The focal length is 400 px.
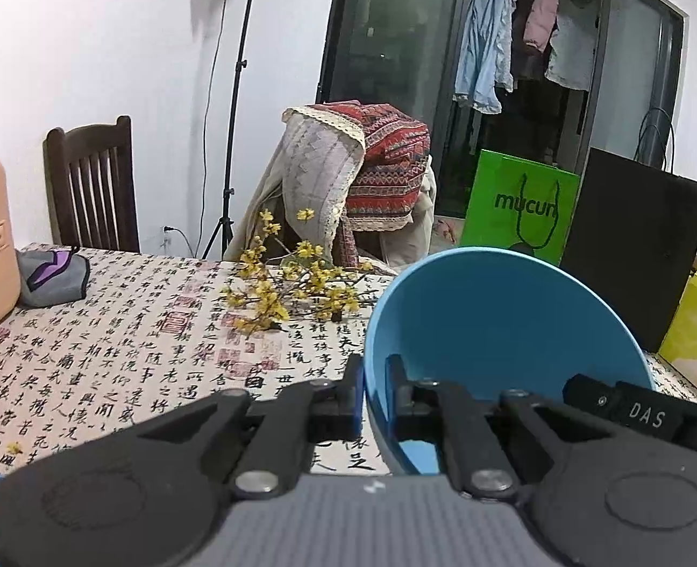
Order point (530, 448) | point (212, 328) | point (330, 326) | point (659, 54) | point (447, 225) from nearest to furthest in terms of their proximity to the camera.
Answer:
point (530, 448), point (212, 328), point (330, 326), point (659, 54), point (447, 225)

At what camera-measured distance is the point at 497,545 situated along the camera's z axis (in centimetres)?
4.4

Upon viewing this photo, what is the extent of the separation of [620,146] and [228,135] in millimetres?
2449

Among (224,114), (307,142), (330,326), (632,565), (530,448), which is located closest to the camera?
(632,565)

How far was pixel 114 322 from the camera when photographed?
0.515 meters

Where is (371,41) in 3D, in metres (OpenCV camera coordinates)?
(0.105, -1.267, 1.841)

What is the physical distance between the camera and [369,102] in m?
1.982

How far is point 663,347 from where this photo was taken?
1.968 feet

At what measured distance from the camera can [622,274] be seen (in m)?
0.623

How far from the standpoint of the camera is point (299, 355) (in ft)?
1.719

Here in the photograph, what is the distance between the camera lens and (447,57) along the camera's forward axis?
187.2cm

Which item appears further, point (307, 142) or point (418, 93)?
point (418, 93)

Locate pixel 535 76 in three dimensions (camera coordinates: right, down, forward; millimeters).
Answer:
(1466, -1637, 2636)

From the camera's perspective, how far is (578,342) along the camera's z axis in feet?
0.648

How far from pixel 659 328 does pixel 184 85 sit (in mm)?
1922

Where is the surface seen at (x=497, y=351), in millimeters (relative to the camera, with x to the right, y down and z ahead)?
(84, 40, 217)

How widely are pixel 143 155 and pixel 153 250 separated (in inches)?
16.04

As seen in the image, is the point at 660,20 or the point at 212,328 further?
the point at 660,20

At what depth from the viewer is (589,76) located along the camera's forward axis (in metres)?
2.401

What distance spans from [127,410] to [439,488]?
421mm

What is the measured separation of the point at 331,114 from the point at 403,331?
3.624ft

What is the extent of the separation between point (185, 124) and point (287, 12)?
716 mm

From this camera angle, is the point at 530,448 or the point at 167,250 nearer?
the point at 530,448
